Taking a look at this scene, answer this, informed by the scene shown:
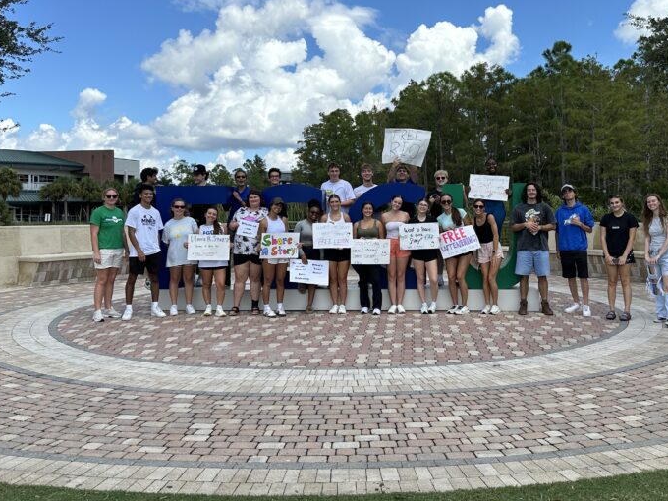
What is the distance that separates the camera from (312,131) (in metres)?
51.4

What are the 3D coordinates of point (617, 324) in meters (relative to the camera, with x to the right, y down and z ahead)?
(4.09, 1.07, 8.75)

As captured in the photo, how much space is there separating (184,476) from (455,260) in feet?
20.9

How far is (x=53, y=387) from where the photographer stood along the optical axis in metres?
6.31

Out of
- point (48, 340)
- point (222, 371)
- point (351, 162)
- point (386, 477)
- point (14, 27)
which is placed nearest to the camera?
point (386, 477)

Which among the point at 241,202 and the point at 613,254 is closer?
the point at 613,254

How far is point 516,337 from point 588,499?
4.57m

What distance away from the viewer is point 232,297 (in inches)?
441

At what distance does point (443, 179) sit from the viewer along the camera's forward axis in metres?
10.1

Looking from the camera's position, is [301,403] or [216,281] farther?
[216,281]

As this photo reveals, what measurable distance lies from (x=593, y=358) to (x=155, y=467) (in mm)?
4900

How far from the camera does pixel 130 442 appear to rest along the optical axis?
4.78 metres

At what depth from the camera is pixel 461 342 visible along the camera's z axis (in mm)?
7828

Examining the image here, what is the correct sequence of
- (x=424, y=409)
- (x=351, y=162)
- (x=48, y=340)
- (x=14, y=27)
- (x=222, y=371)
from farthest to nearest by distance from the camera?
(x=351, y=162)
(x=14, y=27)
(x=48, y=340)
(x=222, y=371)
(x=424, y=409)

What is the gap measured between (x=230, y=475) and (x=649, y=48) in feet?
56.4

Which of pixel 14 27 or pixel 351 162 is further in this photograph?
pixel 351 162

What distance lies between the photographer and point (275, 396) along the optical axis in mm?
5841

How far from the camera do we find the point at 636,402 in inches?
211

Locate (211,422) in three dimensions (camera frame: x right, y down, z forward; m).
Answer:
(-0.96, 1.37, 5.17)

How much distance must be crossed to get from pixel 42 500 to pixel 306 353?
3870 mm

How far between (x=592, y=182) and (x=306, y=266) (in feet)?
98.5

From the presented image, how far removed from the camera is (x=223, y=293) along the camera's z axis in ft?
32.8

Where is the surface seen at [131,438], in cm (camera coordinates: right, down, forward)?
(-149, 139, 487)
